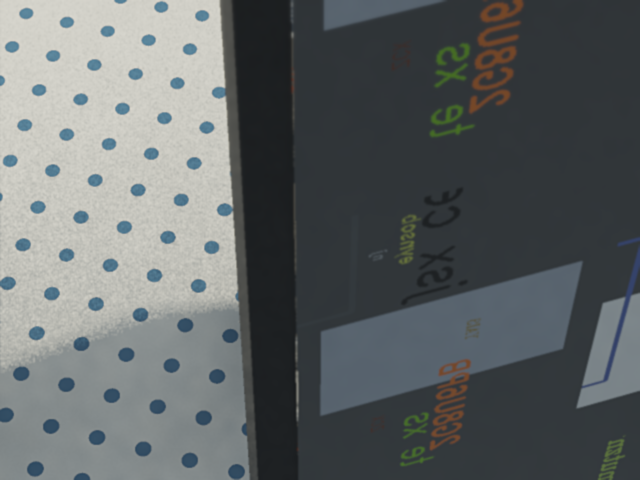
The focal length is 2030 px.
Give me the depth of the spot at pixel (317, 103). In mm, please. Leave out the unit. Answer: 322
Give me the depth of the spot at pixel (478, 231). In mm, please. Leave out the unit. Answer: 374
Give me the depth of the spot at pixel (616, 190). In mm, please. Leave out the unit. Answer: 376
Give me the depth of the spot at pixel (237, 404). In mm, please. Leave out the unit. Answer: 707
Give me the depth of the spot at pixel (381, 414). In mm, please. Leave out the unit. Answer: 428
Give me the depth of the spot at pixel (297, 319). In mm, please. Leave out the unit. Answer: 381
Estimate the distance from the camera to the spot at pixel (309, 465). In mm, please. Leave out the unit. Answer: 439
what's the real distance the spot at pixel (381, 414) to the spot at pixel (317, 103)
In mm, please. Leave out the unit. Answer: 122
